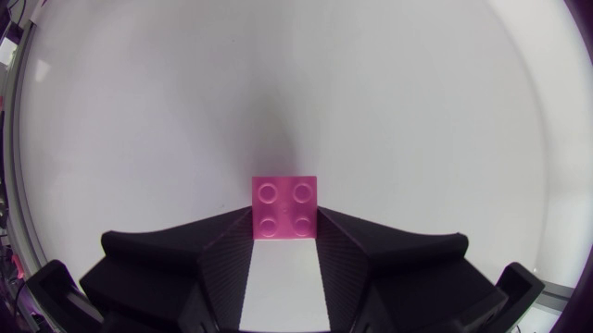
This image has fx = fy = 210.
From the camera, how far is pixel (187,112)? 12.7 centimeters.
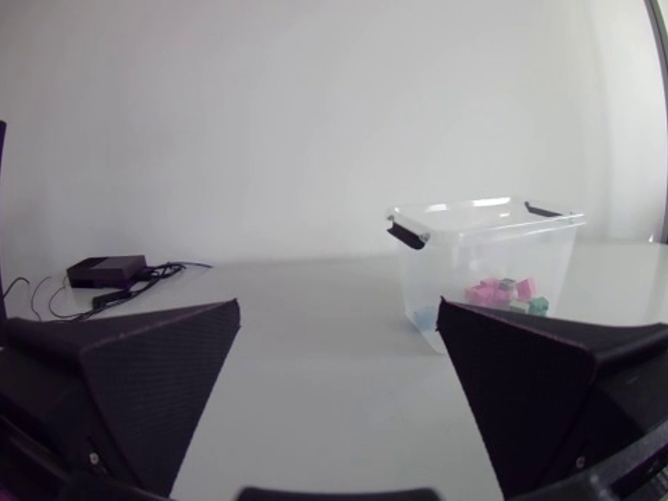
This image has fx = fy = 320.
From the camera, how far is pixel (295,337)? 47.6 centimeters.
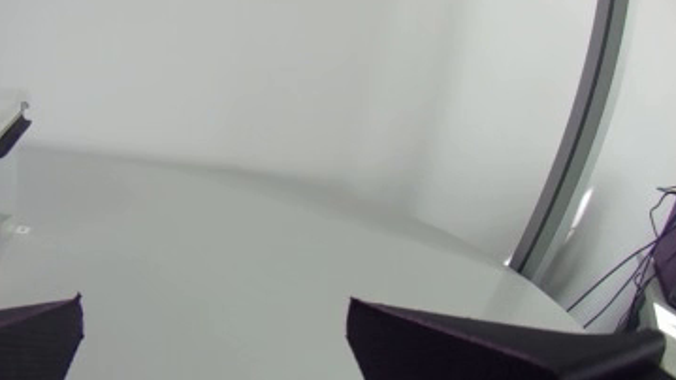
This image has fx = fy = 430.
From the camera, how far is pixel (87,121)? 65.0 centimeters.
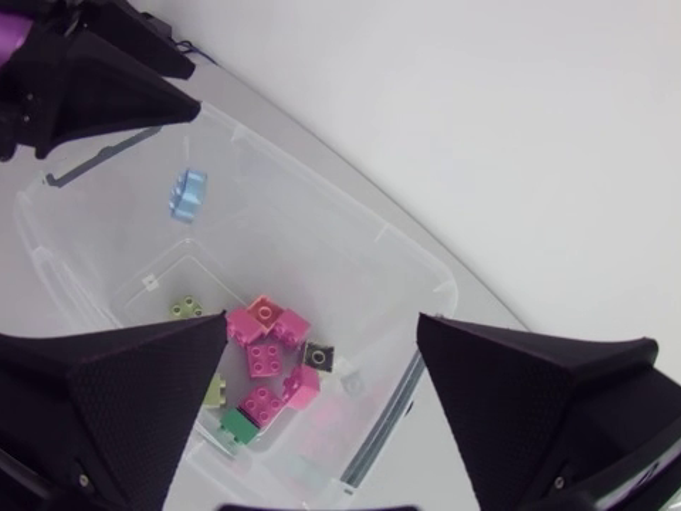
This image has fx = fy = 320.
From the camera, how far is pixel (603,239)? 32.8 centimeters.
